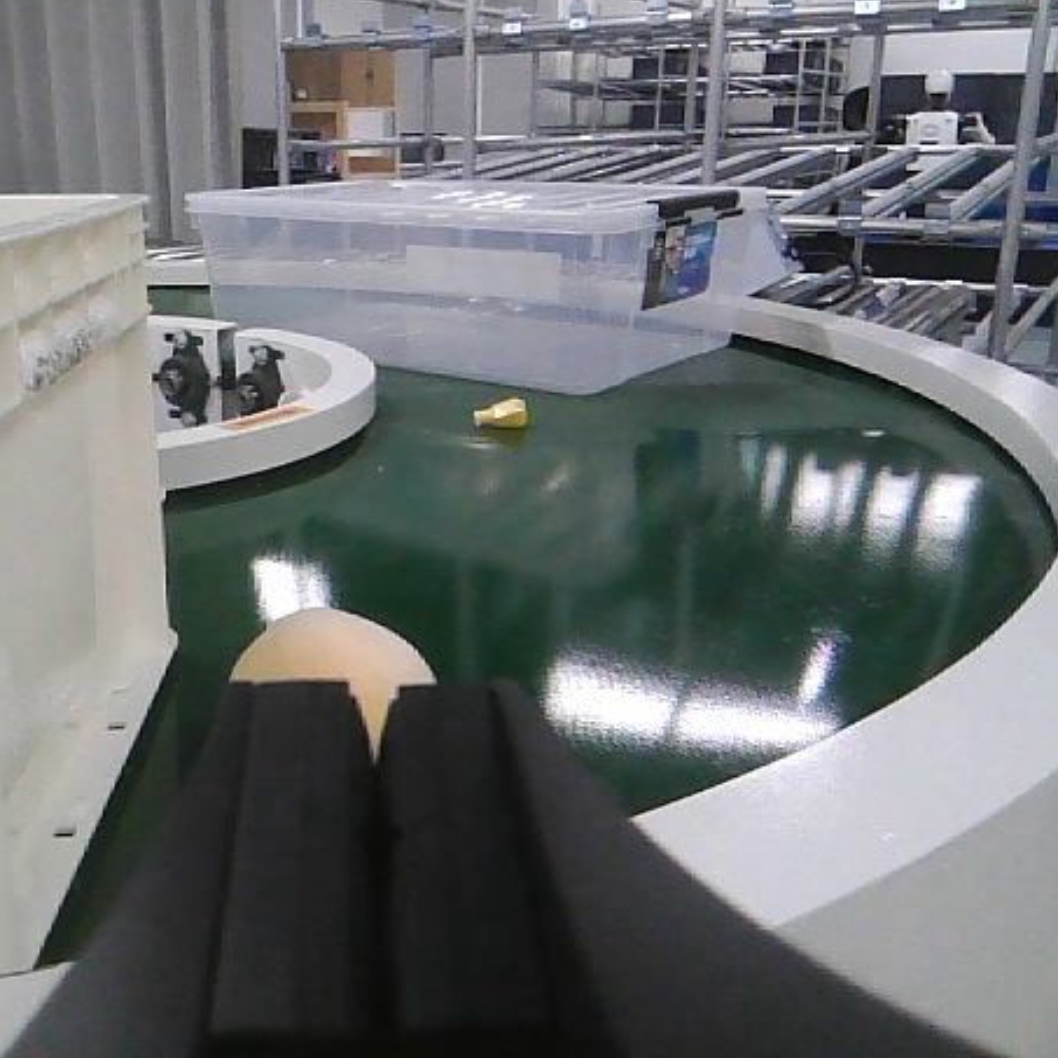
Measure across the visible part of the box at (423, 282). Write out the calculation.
Real size ≈ 62.4 cm
Edge pixels: (211, 277), (748, 292)
Size in the image = sqrt((748 - 211)^2 + (292 - 277)^2) = 537 px
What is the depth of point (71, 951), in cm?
36.0
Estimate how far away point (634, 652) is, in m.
0.564
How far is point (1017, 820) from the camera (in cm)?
35.3
